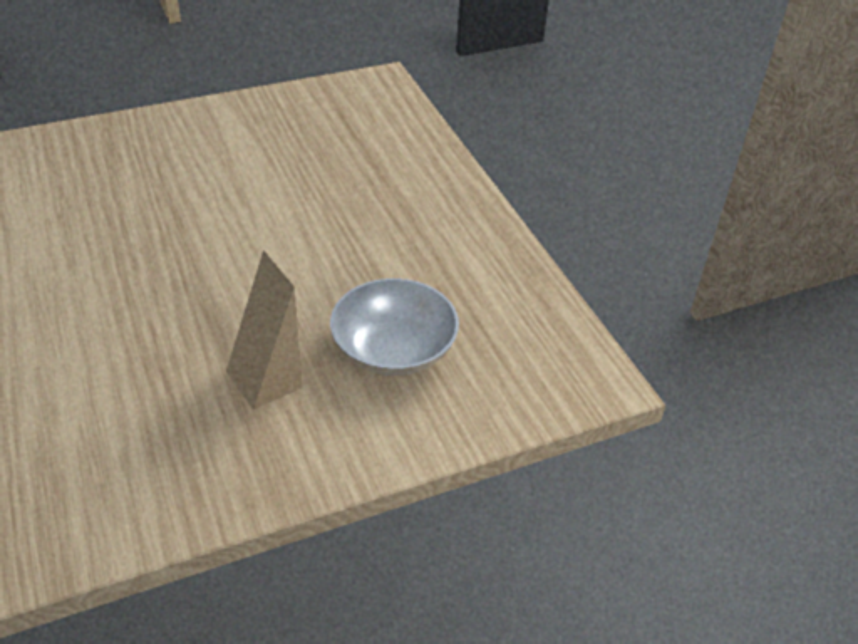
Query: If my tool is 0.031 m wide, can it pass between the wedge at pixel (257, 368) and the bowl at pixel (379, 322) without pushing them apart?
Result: Yes.
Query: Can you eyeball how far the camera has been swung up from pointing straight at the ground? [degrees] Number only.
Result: 46
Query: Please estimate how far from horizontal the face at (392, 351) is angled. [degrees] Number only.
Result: 0
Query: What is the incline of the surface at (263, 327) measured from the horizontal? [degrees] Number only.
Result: 68
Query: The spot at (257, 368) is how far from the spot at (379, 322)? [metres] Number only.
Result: 0.164
